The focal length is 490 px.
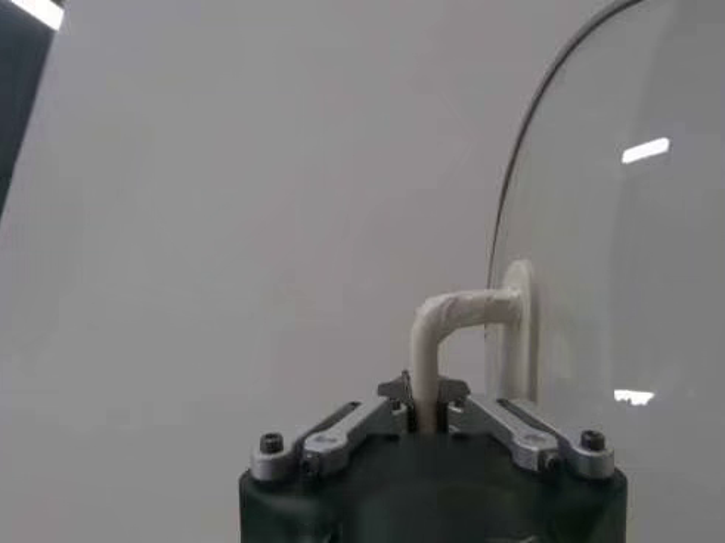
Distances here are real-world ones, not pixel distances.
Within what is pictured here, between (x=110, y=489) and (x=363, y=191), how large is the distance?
0.496 meters

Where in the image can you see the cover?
(700, 264)

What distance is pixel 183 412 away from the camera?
61.5 centimetres

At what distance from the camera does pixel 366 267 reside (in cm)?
57.8

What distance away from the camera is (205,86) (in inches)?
28.03

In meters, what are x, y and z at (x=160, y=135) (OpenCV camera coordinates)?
(-0.292, -0.198, 0.720)

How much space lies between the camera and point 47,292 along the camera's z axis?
737 millimetres

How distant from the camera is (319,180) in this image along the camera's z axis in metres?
0.622

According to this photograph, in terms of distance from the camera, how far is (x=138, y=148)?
732 millimetres

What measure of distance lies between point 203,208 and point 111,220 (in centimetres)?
16.1

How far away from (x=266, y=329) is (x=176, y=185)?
0.253 meters

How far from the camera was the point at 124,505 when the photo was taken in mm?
619

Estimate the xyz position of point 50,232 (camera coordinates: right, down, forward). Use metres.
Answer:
(-0.472, -0.059, 0.761)

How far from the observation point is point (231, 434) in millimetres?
583

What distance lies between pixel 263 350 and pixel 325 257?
13.5 cm
